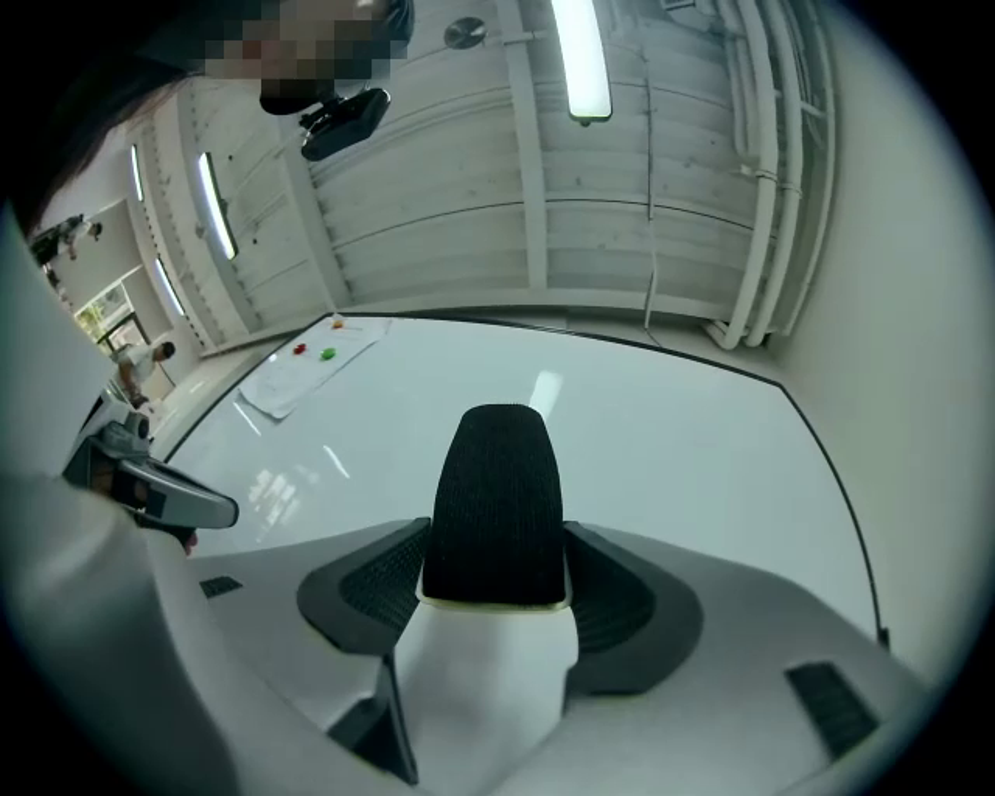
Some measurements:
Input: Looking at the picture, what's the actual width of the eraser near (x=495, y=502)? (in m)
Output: The eraser near (x=495, y=502): about 0.056 meters.
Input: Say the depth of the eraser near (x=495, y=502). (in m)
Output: The camera is 0.097 meters from the eraser near (x=495, y=502).
